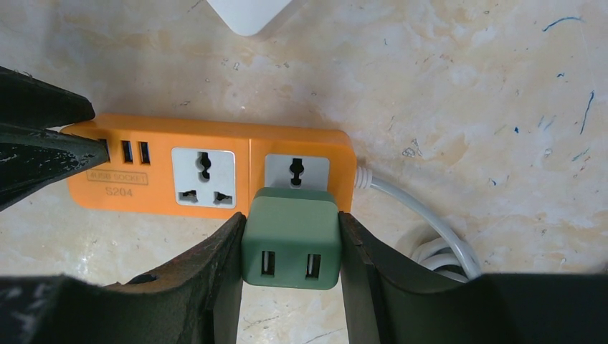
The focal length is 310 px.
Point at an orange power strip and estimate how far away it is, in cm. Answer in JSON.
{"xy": [188, 168], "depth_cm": 16.5}
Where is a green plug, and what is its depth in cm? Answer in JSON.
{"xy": [290, 244], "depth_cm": 11.9}
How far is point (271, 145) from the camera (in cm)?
15.9
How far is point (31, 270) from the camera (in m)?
0.230
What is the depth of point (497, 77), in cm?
17.3
